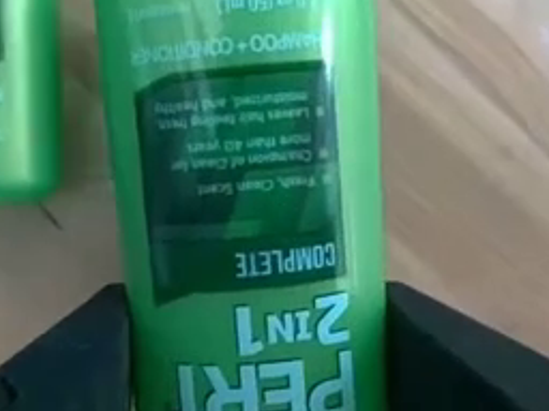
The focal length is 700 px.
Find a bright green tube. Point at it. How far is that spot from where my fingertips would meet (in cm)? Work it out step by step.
Where the fingertips would meet: at (265, 308), depth ≈ 10.9 cm
Bright green tube: at (234, 9), depth ≈ 8.0 cm
Ahead = object depth − fingertip depth = 8.0 − 10.9 = -2.9 cm
Right of the fingertips ≈ -0.6 cm
Down from the fingertips ≈ -3.9 cm
Total distance = √(ahead² + right² + down²) = √((-2.9)² + (-0.6)² + (-3.9)²) = 4.9 cm
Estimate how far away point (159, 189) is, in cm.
8.4
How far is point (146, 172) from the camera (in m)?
0.085
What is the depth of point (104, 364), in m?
0.081
